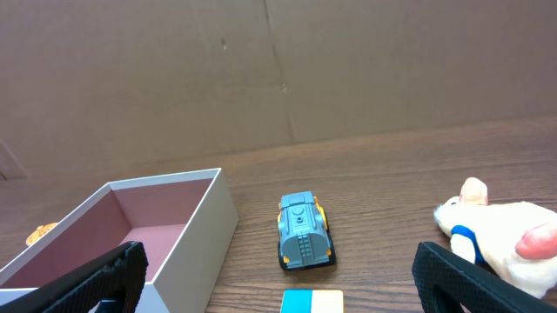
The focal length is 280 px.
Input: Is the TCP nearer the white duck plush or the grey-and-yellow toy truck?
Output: grey-and-yellow toy truck
